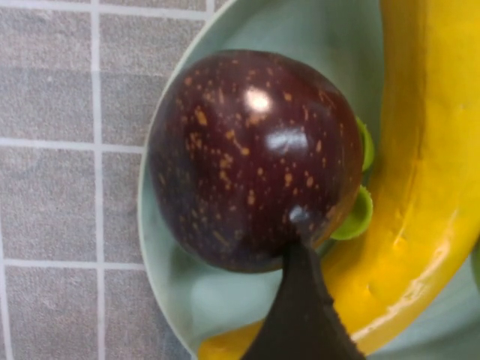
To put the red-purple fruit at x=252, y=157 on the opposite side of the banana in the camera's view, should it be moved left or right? right
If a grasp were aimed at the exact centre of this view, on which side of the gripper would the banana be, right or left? right
